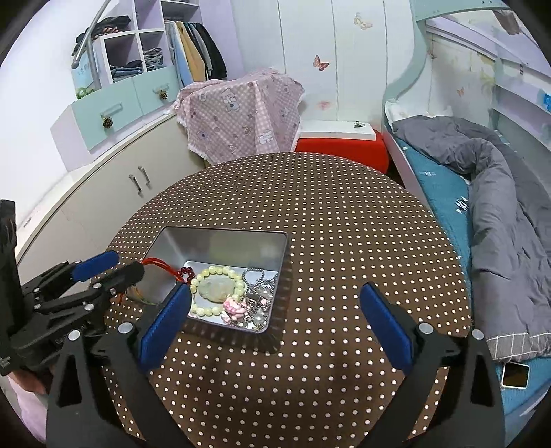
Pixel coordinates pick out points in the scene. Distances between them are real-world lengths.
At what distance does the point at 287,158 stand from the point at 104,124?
0.824 metres

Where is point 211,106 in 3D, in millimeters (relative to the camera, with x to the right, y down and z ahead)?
(-330, -620, 957)

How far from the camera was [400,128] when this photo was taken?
3.608 ft

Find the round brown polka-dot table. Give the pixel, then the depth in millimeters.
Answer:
[344, 241], 254 millimeters

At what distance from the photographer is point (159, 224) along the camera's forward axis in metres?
0.332

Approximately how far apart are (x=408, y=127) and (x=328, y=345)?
4.603ft

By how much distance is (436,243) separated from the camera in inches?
8.86

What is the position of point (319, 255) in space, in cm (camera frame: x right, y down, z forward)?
(5.2, 3.6, 24.5)

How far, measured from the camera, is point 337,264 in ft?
0.759

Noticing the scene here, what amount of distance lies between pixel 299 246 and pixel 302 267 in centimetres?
3.3

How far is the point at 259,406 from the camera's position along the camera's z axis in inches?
5.23

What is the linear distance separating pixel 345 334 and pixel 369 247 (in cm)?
11.2

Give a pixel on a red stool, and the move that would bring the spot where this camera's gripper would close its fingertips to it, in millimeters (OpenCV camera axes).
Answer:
[344, 146], offset (476, -564, 1194)

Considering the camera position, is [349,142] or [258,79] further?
[349,142]

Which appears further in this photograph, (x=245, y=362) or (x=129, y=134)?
(x=129, y=134)

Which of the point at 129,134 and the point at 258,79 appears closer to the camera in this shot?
the point at 129,134

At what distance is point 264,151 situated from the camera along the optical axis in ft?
3.268

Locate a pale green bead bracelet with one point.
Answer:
[239, 284]

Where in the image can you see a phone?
(515, 376)

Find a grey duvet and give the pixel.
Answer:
(499, 193)

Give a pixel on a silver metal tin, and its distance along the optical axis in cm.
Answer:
(220, 241), 21.5 cm

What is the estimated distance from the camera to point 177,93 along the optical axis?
1.004 meters

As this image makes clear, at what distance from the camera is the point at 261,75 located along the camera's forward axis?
3.594ft
